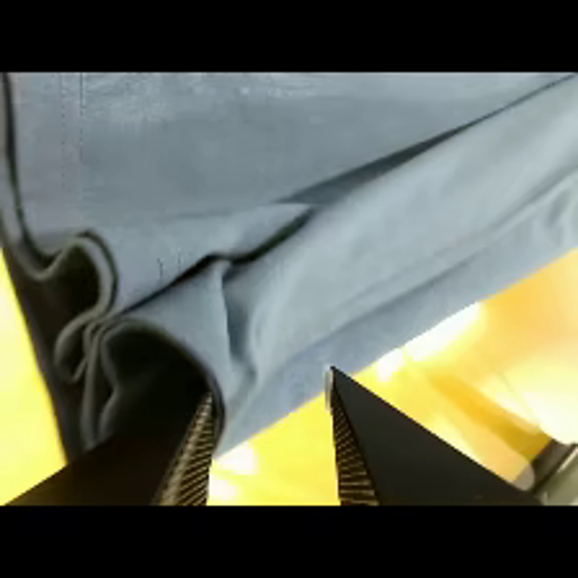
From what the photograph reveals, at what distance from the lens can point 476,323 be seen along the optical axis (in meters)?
0.416

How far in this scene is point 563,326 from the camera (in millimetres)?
513

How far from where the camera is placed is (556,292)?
0.486 m

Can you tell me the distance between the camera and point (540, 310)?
477 mm

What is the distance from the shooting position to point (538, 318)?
47.7cm

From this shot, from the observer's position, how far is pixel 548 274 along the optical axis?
1.540 ft

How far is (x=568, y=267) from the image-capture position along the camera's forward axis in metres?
0.490
